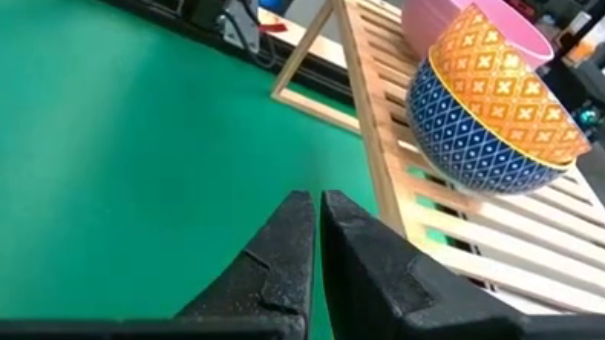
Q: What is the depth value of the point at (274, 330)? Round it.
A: I'd estimate 4 cm.
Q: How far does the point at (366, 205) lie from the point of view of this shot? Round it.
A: The point at (366, 205) sits about 58 cm away.
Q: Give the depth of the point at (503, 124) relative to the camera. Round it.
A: 29 cm from the camera.
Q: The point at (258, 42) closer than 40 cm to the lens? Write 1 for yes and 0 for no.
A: 0
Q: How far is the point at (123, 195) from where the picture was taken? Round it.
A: It's about 41 cm away.
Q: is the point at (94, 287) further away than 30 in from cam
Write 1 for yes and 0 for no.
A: 0
